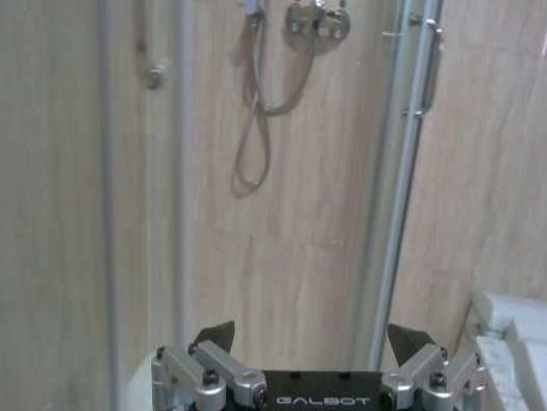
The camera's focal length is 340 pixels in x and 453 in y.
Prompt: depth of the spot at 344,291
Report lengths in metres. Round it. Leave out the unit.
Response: 1.30

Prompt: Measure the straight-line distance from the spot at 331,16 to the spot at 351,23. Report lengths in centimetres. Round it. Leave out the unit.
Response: 9

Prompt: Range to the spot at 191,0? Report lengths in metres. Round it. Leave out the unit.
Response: 1.17

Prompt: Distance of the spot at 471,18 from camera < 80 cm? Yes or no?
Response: no

